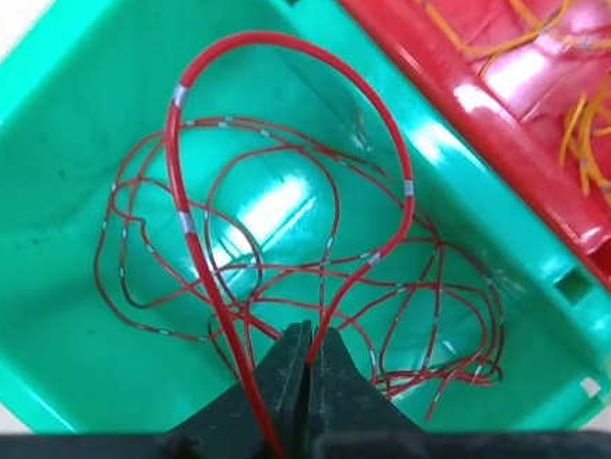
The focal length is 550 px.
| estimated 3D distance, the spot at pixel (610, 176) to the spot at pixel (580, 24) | 5 cm |
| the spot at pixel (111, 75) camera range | 15 cm |
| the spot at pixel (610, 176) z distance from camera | 18 cm |
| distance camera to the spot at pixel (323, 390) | 9 cm |
